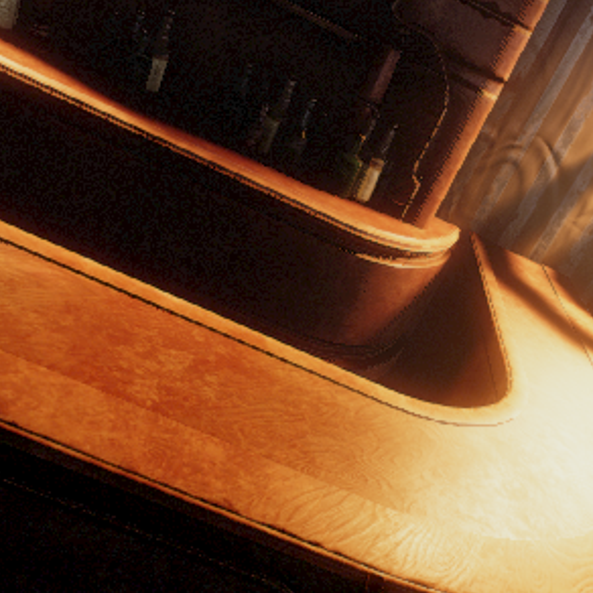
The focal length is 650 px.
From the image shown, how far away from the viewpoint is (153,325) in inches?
73.1

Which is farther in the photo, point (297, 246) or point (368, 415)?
point (297, 246)

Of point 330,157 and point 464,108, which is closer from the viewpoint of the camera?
point 464,108

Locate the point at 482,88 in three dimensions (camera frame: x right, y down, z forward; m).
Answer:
(0.98, -1.10, 3.30)

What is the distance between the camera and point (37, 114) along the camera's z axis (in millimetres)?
3308

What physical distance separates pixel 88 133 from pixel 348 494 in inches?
96.4

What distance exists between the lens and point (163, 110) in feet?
11.8

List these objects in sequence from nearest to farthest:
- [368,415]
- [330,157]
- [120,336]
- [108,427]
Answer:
[108,427] → [120,336] → [368,415] → [330,157]

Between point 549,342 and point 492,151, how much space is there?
1395 mm

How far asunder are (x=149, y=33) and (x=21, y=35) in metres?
0.72

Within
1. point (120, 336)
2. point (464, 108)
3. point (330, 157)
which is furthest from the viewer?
point (330, 157)

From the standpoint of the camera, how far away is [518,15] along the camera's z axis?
10.3 feet

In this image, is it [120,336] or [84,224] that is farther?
[84,224]

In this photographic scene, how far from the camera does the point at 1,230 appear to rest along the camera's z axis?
1.95 metres

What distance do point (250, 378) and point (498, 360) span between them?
4.56 feet

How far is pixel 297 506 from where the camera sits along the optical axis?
1.46 m

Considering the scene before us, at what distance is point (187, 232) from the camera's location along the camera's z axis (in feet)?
11.3

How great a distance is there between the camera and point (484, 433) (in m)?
2.04

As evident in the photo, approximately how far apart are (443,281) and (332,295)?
105cm

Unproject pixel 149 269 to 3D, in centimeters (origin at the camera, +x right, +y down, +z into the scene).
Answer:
(-77, -15, 360)

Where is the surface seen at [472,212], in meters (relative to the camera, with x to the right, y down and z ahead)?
(1.12, -0.53, 3.99)

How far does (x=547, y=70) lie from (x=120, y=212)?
98.1 inches

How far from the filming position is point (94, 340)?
171 centimetres
